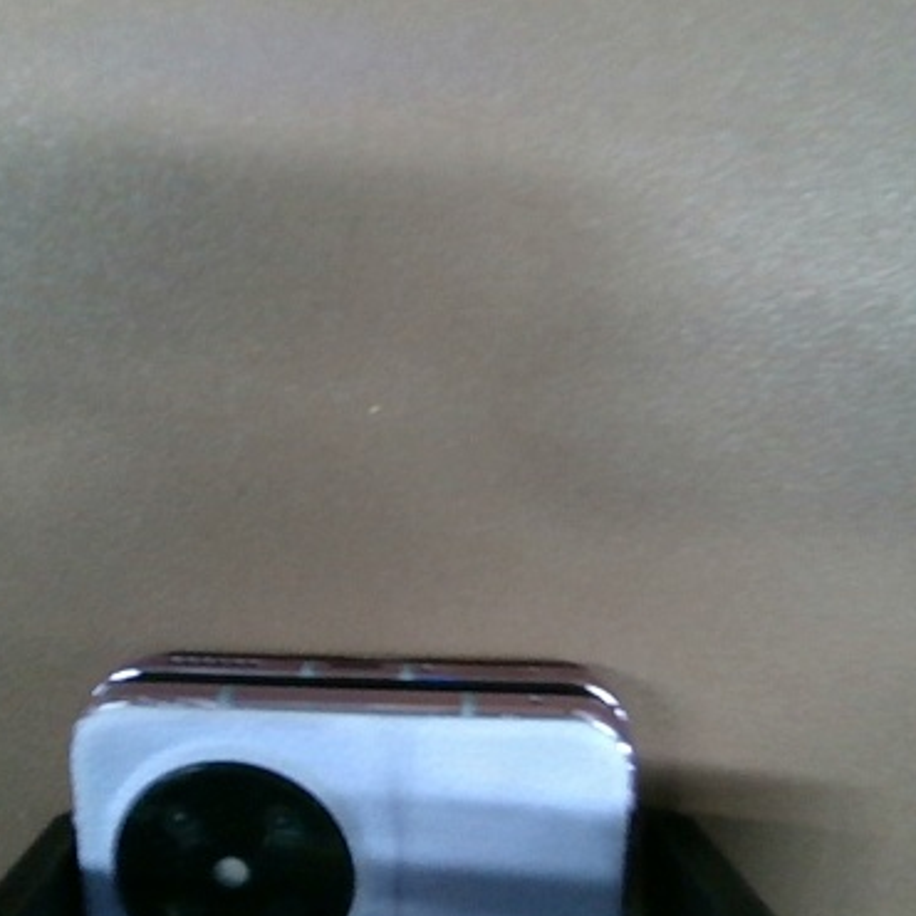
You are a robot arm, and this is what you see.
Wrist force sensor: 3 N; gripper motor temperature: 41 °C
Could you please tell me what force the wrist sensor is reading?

The wrist force sensor is reading 3 N.

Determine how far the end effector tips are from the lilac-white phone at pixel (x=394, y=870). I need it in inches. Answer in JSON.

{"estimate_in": 1.5}

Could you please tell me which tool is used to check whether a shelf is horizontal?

A spirit level.

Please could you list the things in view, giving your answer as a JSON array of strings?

["pale folded phone", "dark gripper fingers", "plain brownish surface"]

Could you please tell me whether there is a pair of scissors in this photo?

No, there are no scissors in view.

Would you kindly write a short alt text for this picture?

A pale folding phone with a round black camera area sits at the bottom of the view, in front of a plain brownish surface.

